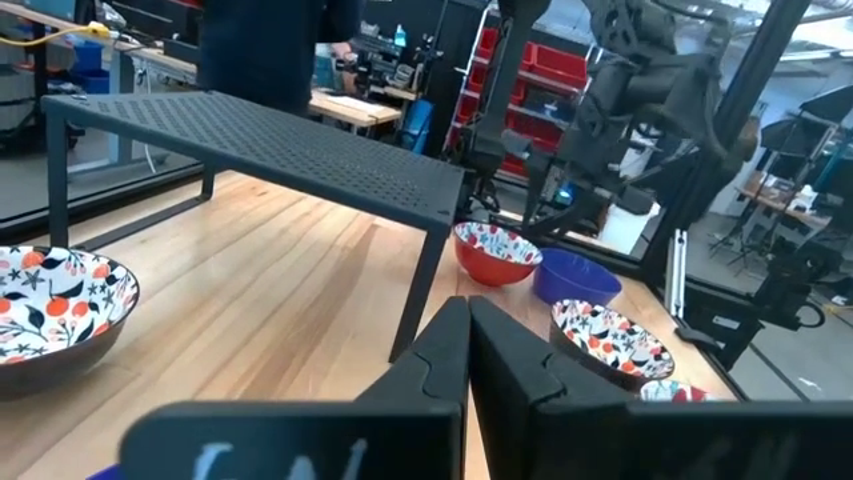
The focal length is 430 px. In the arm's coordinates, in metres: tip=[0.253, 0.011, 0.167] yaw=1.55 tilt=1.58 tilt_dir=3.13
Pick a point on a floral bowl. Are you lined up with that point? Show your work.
Floral bowl: pixel (501, 266)
Where the gripper would land if it went straight down: below the image
Offset right in the image ≈ 0.117 m
Offset up in the image ≈ 0.399 m
Image right, in the arm's axes = (cos(yaw), sin(yaw)) = (cos(1.55), sin(1.55)) = (0.021, 1.000)
Image up, in the arm's axes = (-sin(yaw), cos(yaw)) = (-1.000, 0.021)
Move = offset right * image right + offset up * image up = 0.117 * (0.021, 1.000) + 0.399 * (-1.000, 0.021) = (-0.397, 0.125) m
New position = tip + move = (0.253, 0.011) + (-0.397, 0.125) = (-0.144, 0.136) m
Distance to move = sqrt((-0.397)^2 + 0.125^2) = 0.416 m
Lined up (within 0.02 m)? 0.416 >= 0.02, so no
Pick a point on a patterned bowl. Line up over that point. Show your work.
Patterned bowl: pixel (69, 292)
Where the gripper would land if it went straight down: below the image
Offset right in the image ≈ -0.220 m
Offset up in the image ≈ 0.161 m
Image right, in the arm's axes = (cos(yaw), sin(yaw)) = (cos(1.55), sin(1.55)) = (0.021, 1.000)
Image up, in the arm's axes = (-sin(yaw), cos(yaw)) = (-1.000, 0.021)
Move = offset right * image right + offset up * image up = -0.220 * (0.021, 1.000) + 0.161 * (-1.000, 0.021) = (-0.166, -0.217) m
New position = tip + move = (0.253, 0.011) + (-0.166, -0.217) = (0.087, -0.206) m
Distance to move = sqrt((-0.166)^2 + (-0.217)^2) = 0.273 m
Lined up before the move (within 0.02 m)? 0.273 >= 0.02, so no
